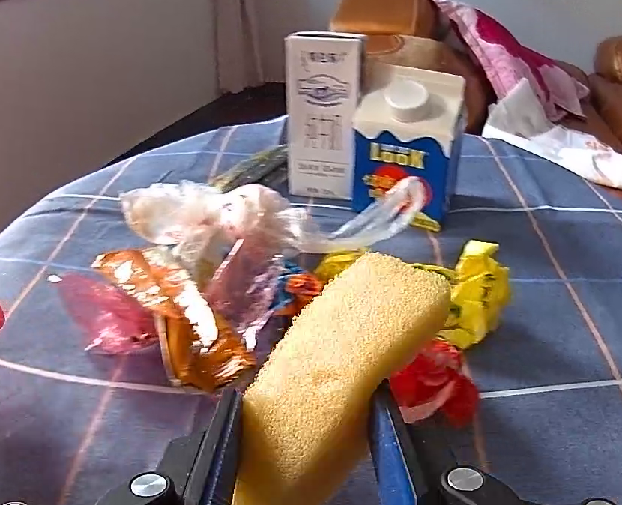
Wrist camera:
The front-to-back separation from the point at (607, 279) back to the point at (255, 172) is 107 millimetres.
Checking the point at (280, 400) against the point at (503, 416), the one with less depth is the point at (280, 400).
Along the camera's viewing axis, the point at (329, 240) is 263 millimetres out.
